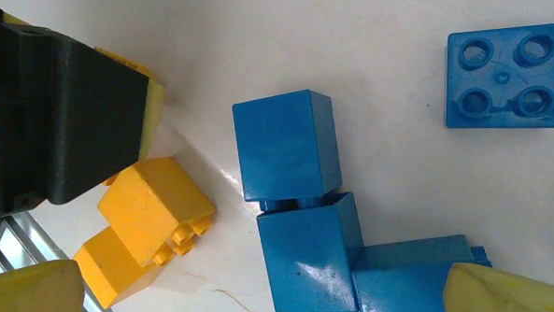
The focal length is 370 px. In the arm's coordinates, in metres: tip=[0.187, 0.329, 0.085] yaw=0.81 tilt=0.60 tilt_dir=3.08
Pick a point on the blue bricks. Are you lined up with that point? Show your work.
Blue bricks: pixel (307, 261)
Going straight down, the gripper lands at: (310, 240)
Offset right in the image ≈ -0.001 m
Offset up in the image ≈ -0.008 m
Image right, in the arm's axes = (cos(yaw), sin(yaw)) = (cos(0.81), sin(0.81)) = (0.689, 0.724)
Image up, in the arm's axes = (-sin(yaw), cos(yaw)) = (-0.724, 0.689)
Move = offset right · image right + offset up · image up = -0.001 · (0.689, 0.724) + (-0.008) · (-0.724, 0.689) = (0.005, -0.006) m
Goal = tip + move = (0.187, 0.329) + (0.005, -0.006) = (0.192, 0.323) m
Distance to move = √(0.005² + (-0.006)²) = 0.008 m
Lined up (within 0.02 m)? 0.008 < 0.02, so yes
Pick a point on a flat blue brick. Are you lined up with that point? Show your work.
Flat blue brick: pixel (504, 75)
Going straight down, the gripper lands at: (310, 240)
Offset right in the image ≈ 0.060 m
Offset up in the image ≈ 0.057 m
Image right, in the arm's axes = (cos(yaw), sin(yaw)) = (cos(0.81), sin(0.81)) = (0.689, 0.724)
Image up, in the arm's axes = (-sin(yaw), cos(yaw)) = (-0.724, 0.689)
Move = offset right · image right + offset up · image up = 0.060 · (0.689, 0.724) + 0.057 · (-0.724, 0.689) = (0.000, 0.083) m
Goal = tip + move = (0.187, 0.329) + (0.000, 0.083) = (0.187, 0.412) m
Distance to move = √(0.000² + 0.083²) = 0.083 m
Lined up (within 0.02 m)? 0.083 ≥ 0.02, so no
